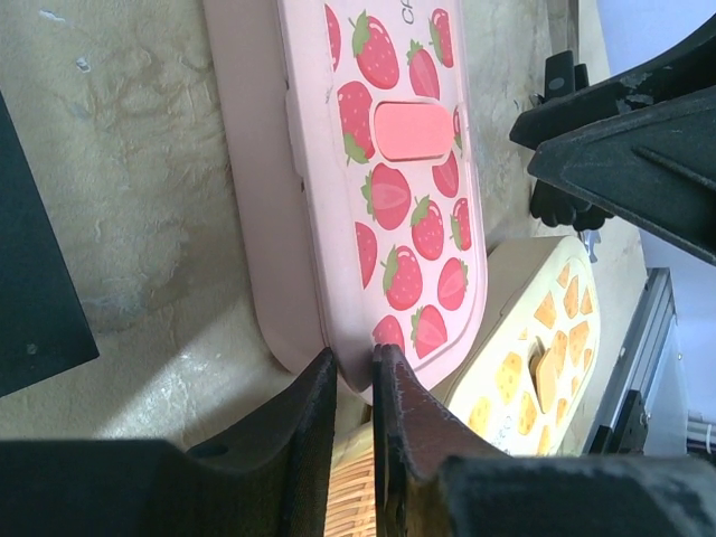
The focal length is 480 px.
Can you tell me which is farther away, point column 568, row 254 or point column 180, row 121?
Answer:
point column 568, row 254
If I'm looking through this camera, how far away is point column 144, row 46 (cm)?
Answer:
16 cm
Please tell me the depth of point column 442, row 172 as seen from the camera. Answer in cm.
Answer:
18 cm
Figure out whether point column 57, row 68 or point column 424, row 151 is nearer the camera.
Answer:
point column 57, row 68
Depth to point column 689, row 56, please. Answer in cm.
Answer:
20 cm
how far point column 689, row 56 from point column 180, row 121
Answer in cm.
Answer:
21 cm
